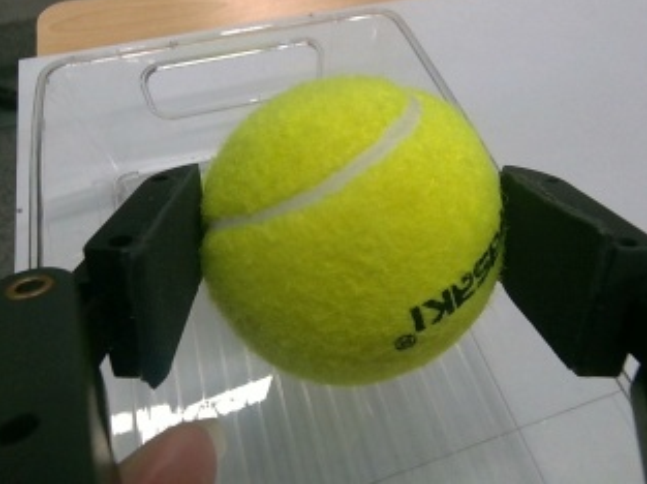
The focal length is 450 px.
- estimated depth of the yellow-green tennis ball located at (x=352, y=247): 68 millimeters
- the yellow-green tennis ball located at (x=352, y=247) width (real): 52 millimeters
